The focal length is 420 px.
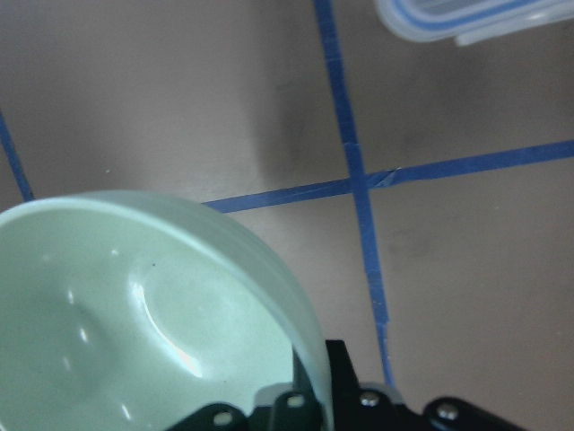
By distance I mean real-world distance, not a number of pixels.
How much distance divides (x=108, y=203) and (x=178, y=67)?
16.1cm

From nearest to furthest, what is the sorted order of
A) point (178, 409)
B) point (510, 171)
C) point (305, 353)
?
1. point (305, 353)
2. point (178, 409)
3. point (510, 171)

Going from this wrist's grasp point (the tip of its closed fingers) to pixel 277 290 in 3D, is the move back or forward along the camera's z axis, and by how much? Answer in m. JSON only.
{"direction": "back", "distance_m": 0.026}

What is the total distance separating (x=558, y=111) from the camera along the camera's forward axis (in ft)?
0.77

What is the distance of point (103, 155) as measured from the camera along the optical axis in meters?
0.29

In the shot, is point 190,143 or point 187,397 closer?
point 187,397

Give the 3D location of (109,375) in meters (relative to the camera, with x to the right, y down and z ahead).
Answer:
(-0.077, 0.069, 0.180)

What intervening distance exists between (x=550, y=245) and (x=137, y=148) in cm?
27.5

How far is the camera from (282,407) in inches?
4.35

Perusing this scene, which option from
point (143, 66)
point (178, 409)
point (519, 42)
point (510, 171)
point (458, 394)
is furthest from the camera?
point (458, 394)

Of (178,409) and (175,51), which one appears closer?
(178,409)

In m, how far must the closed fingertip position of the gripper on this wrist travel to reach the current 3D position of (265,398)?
0.04

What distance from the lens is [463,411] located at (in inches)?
4.10

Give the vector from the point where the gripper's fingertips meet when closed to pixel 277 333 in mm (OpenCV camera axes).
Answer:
(-17, -8, 16)

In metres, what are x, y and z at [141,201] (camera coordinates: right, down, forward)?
(-0.049, -0.005, 0.140)

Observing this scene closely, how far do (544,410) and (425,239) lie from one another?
156 mm

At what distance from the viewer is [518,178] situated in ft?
0.81

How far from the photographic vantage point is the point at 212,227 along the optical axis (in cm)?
13.6

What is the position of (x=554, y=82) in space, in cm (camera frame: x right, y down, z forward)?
(14.7, -7.4, 23.0)

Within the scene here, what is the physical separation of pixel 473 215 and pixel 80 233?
21.9 cm

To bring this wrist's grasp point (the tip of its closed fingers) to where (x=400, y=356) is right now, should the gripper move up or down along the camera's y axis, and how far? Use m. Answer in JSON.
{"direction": "down", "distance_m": 0.044}

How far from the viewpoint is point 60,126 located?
29.3 centimetres

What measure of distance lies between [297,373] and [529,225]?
19.5cm

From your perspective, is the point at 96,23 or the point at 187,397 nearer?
the point at 187,397

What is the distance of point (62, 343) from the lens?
0.559 ft

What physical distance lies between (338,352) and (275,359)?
0.04 metres

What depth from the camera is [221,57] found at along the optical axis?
0.26 meters
